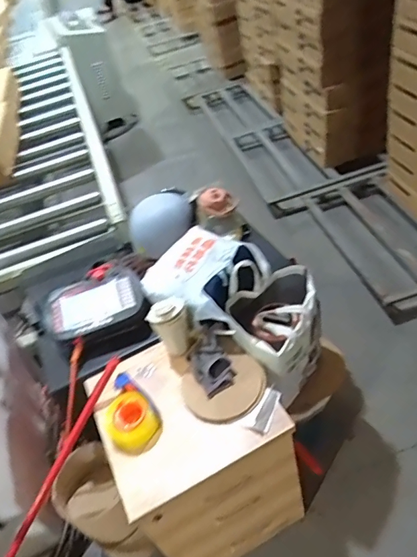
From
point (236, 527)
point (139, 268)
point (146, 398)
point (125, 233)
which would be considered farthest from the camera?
point (125, 233)

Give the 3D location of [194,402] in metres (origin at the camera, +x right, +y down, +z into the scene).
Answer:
(-0.033, 0.298, 1.070)

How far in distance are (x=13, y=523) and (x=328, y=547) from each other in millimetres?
904

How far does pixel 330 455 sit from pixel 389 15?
1610 mm

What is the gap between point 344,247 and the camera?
2120mm

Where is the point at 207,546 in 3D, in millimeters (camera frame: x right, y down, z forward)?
(-3, 701, 1168)

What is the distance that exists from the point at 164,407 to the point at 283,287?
1.596ft

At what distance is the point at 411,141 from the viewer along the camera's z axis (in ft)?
6.49

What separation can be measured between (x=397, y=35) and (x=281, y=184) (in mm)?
1088

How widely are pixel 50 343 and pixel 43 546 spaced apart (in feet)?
1.96

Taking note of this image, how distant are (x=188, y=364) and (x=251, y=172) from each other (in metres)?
1.91

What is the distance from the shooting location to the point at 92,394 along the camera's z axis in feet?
3.73

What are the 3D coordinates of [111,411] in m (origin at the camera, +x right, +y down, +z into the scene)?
(-0.230, 0.314, 1.059)

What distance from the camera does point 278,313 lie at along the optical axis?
1186 millimetres

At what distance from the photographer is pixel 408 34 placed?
65.77 inches

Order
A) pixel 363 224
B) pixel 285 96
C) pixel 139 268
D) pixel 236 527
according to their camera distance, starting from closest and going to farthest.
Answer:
pixel 236 527 < pixel 139 268 < pixel 363 224 < pixel 285 96

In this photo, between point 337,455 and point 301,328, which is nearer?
point 301,328

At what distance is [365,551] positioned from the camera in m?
1.31

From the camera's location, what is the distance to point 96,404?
1123 mm

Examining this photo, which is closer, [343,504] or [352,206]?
[343,504]

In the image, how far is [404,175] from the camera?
2084mm

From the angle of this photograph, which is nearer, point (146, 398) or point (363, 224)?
point (146, 398)

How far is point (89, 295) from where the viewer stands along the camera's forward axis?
128.2cm
